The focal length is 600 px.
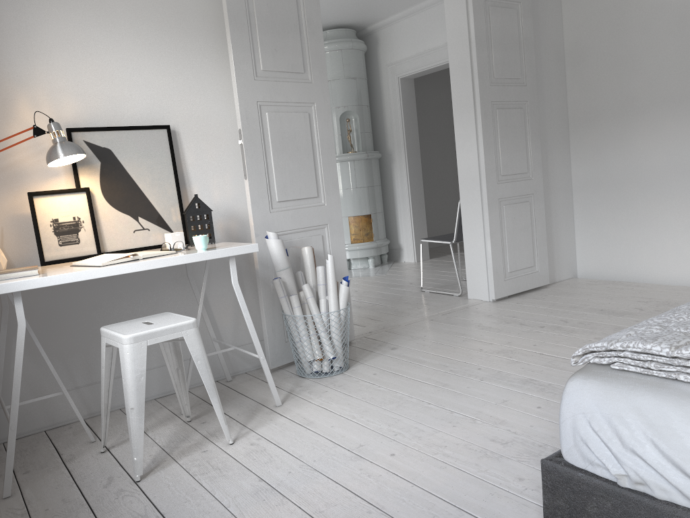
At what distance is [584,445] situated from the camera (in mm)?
1296

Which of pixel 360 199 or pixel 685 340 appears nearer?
pixel 685 340

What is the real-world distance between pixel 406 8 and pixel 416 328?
3.96 meters

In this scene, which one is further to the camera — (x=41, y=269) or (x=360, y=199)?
(x=360, y=199)

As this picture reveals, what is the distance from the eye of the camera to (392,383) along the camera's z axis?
9.72 ft

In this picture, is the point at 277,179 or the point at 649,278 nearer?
the point at 277,179

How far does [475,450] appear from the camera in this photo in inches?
84.8

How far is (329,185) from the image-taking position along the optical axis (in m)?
3.61

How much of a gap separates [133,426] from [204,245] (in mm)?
798

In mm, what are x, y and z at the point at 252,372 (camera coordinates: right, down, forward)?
(-525, 655, 3384)

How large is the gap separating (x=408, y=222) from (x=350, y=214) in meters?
0.72

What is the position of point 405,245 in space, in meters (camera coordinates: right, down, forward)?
(0.73, -0.13, 7.16)

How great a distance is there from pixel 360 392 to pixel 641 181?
3071mm

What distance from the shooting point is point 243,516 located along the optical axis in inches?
73.8

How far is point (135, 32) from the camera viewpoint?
299 centimetres

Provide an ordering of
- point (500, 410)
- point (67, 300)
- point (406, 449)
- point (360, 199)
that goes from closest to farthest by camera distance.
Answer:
point (406, 449)
point (500, 410)
point (67, 300)
point (360, 199)

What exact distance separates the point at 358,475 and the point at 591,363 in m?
0.99

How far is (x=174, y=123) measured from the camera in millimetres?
3121

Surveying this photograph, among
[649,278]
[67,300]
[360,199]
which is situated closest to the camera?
[67,300]

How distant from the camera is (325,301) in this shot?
3.27m

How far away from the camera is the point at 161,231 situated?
3.02m

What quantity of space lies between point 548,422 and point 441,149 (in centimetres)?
643

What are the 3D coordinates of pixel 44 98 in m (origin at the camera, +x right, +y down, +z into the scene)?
(-1.39, -0.73, 2.77)
